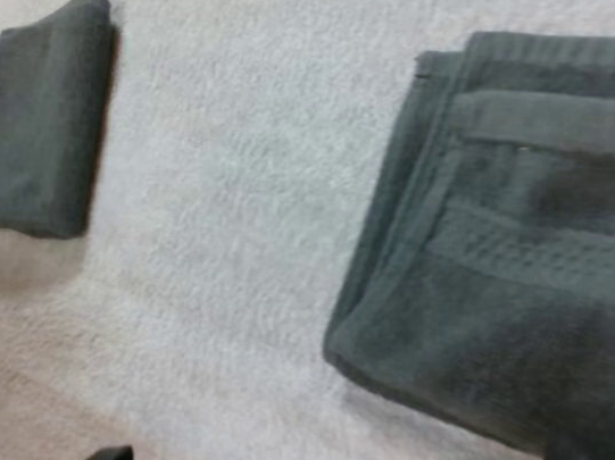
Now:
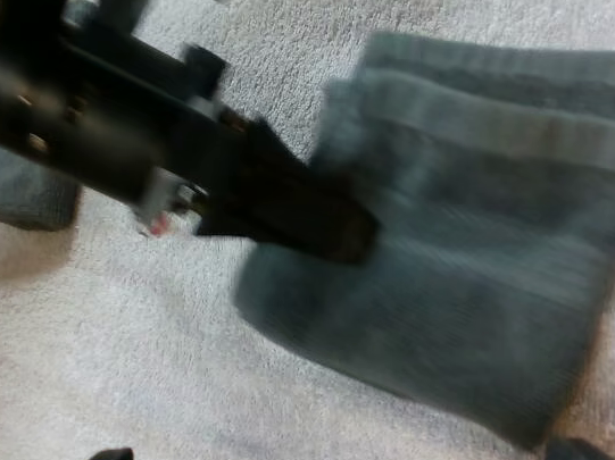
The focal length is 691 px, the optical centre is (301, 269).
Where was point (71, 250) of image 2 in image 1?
[83, 260]
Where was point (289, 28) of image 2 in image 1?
[311, 21]
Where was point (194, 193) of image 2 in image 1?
moved
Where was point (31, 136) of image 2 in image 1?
moved
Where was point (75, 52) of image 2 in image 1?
moved
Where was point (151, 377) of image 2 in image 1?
[168, 398]
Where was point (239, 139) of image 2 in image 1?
moved
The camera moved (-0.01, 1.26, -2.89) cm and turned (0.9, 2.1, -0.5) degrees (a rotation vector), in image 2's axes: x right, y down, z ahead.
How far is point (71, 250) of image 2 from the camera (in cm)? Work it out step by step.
Match in image 1: (83, 260)
Lens distortion: small
Corrected for the turn = (83, 260) rotated by (-0.9, -2.1, 0.5) degrees = (55, 269)
Parallax in y = 269 - 250 = 19 px
Pixels from centre = 269 - 269 = 0 px
Depth = (focal length * move down - pixels from centre * move ahead) / parallax = (691 * 1.26 - 0 * (-2.89)) / 19 = (870.66 - 0) / 19 = 870.66 / 19 = 45.8 cm
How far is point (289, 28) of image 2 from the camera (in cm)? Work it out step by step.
Match in image 1: (311, 21)
Lens distortion: small
Corrected for the turn = (311, 21) rotated by (-0.9, -2.1, 0.5) degrees = (288, 33)
Parallax in y = 33 - 28 = 5 px, too small to triangulate
Depth by eye: about 38.7 cm
